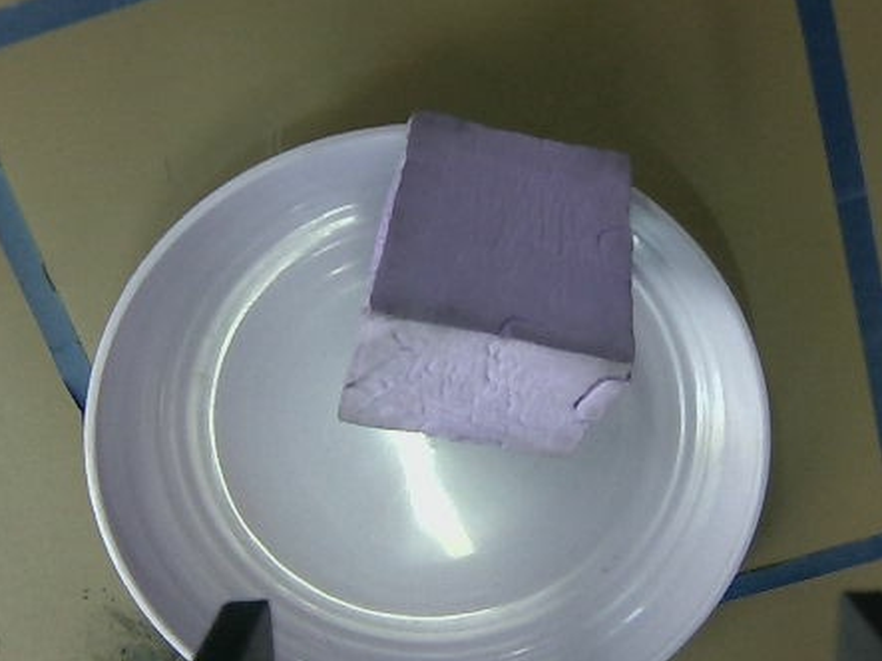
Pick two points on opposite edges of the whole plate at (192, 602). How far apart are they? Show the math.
Physical size ≈ 19.7 cm
Opposite edges: (96, 356), (750, 539)
Apparent size = √((750 − 96)² + (539 − 356)²) = 679 px
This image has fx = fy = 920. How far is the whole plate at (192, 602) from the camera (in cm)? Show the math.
Distance = focal length × physical size / apparent size = 920 × 19.7 / 679 = 26.7 cm
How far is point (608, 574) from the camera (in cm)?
30.2
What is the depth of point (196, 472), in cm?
28.3
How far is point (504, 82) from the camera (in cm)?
26.1
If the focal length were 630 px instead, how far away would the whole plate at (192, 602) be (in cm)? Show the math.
Distance = focal length × physical size / apparent size = 630 × 19.7 / 679 = 18.3 cm
